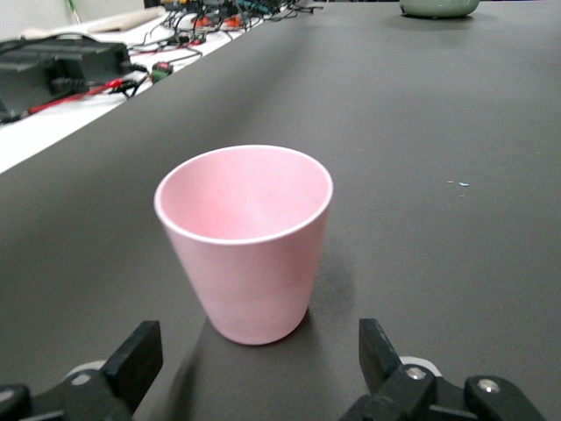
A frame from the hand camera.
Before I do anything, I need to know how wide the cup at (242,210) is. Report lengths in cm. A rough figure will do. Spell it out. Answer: Seven centimetres.
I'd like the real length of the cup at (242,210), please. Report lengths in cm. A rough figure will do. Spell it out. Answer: Ten centimetres.
